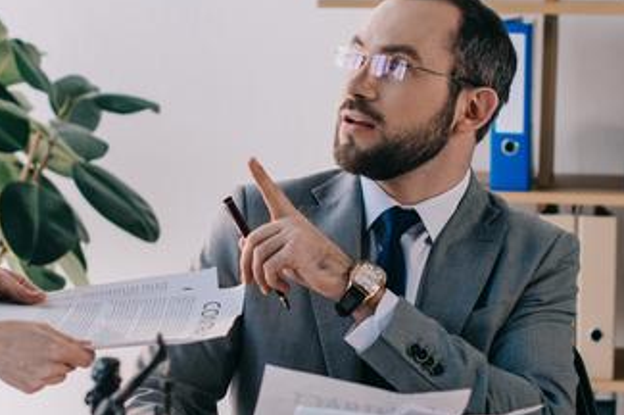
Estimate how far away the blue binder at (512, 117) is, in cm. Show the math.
Opposite edges: (513, 19), (509, 192)
Real span ≈ 35.9 cm
Span in pixels = √((513 − 509)² + (192 − 19)²) = 173 px
Focal length ≈ 1650 px
Depth = focal length × real span / span in pixels = 1650 × 35.9 / 173 = 342.4 cm
